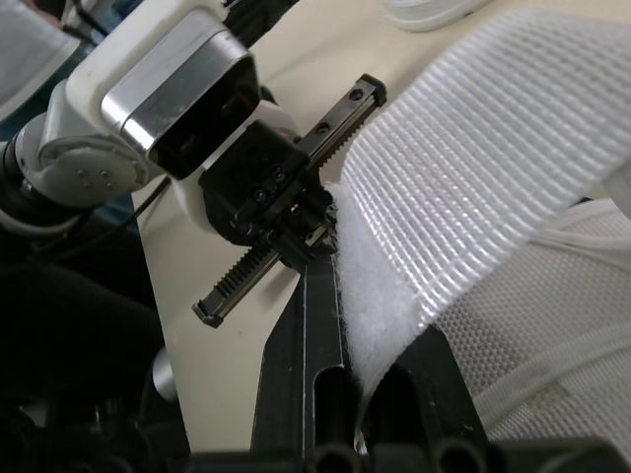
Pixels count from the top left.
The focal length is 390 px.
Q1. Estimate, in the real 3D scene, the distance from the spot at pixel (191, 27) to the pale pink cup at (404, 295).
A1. I don't see the pale pink cup anywhere in the frame.

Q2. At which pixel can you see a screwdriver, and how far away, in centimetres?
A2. I can't find the screwdriver in this picture.

